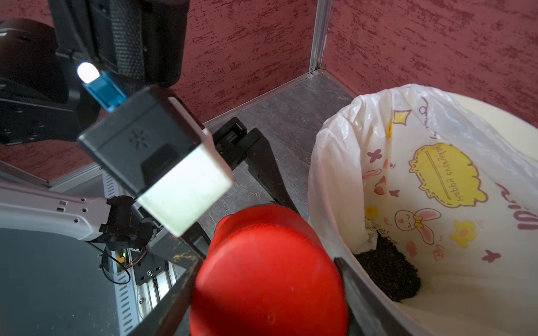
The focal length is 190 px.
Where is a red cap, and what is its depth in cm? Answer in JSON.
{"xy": [268, 288], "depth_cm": 6.9}
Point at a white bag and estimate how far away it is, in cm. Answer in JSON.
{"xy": [410, 159], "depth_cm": 27.1}
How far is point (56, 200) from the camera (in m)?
0.29
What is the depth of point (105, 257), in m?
0.46
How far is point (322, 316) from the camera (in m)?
0.07
